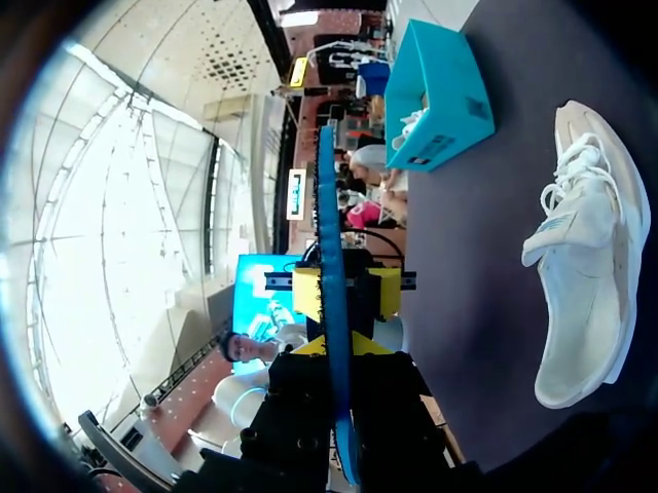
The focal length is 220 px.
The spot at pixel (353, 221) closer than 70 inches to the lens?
no
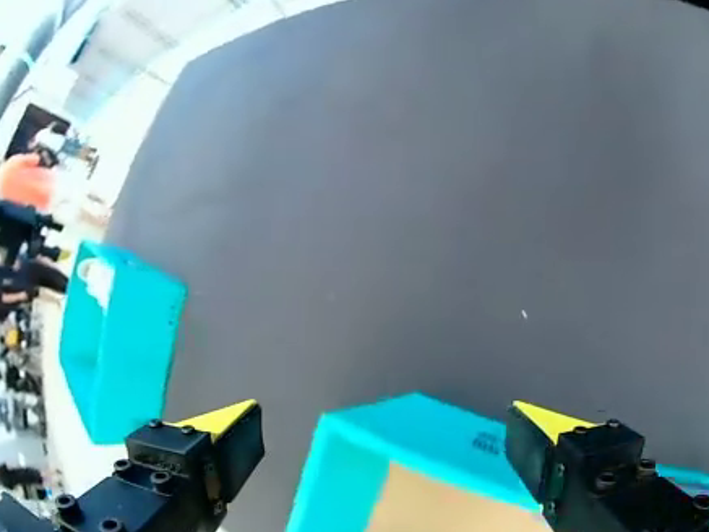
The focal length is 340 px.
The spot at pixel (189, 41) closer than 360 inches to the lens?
yes
